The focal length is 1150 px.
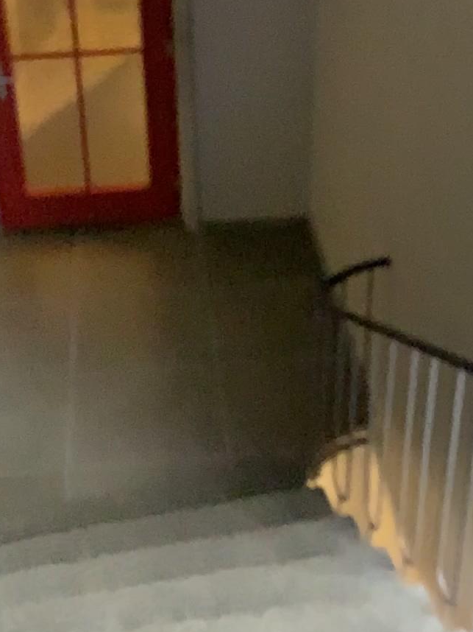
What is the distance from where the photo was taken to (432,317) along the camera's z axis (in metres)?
4.18

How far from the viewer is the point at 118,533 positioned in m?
4.43

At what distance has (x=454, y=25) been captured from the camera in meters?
3.69

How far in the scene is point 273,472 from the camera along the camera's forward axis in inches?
195

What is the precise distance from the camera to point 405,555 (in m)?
4.05

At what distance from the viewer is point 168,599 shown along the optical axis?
12.2 feet
